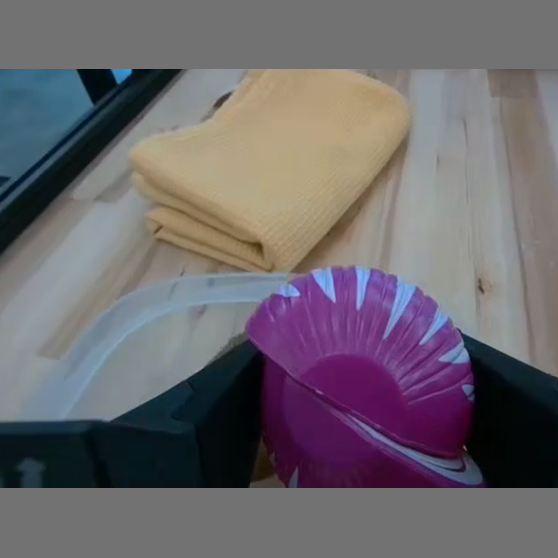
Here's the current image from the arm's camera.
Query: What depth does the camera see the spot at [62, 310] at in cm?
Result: That's 23.0 cm.
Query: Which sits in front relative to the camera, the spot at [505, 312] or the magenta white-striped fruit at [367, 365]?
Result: The magenta white-striped fruit at [367, 365] is in front.
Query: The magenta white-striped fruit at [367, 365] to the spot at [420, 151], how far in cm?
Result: Roughly 26.5 cm in a straight line.
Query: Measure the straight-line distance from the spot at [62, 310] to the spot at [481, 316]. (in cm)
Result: I get 23.6 cm.
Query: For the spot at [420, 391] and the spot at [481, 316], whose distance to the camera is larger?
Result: The spot at [481, 316] lies farther out.
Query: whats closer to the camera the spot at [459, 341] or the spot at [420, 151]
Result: The spot at [459, 341] is closer.
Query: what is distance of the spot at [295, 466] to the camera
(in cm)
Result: Around 7.1 cm.
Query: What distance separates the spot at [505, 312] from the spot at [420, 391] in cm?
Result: It's about 15.8 cm.
